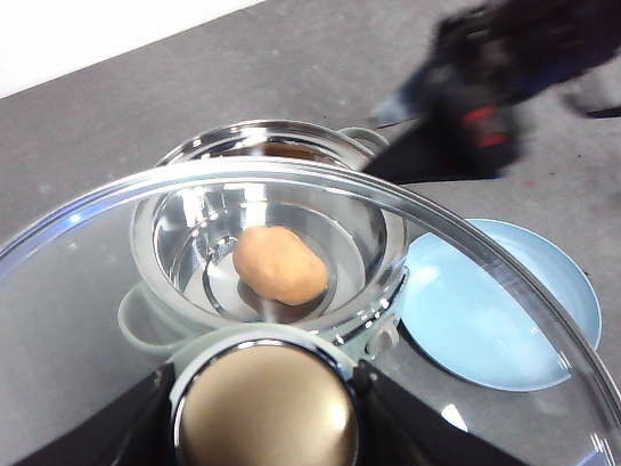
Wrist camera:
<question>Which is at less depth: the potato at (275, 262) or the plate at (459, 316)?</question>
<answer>potato</answer>
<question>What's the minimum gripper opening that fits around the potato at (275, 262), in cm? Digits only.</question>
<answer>6</answer>
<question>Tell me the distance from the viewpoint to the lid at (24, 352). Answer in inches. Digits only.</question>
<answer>21</answer>
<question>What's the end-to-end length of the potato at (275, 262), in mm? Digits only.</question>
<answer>89</answer>
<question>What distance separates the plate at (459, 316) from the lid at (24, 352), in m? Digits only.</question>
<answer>0.44</answer>
